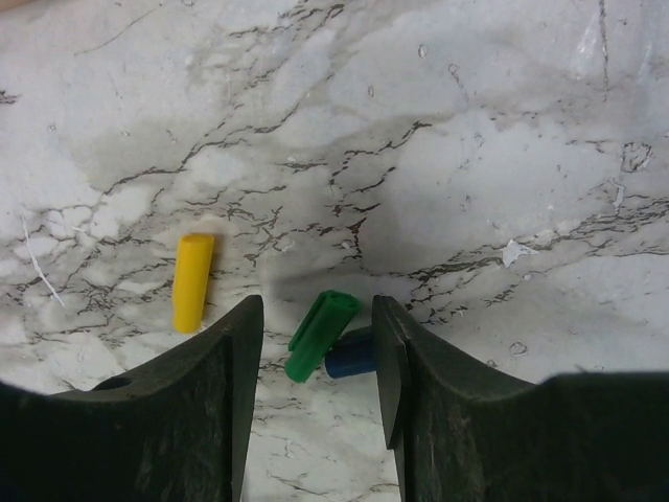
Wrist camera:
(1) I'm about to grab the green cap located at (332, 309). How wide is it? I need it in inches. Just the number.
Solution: 0.6
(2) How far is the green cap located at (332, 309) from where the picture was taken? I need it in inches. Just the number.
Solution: 5.8
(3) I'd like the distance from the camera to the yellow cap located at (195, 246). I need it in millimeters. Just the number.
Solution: 148
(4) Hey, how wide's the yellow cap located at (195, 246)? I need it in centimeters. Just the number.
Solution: 1.2
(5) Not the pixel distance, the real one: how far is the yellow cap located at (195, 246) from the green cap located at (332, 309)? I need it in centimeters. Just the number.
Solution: 5.4
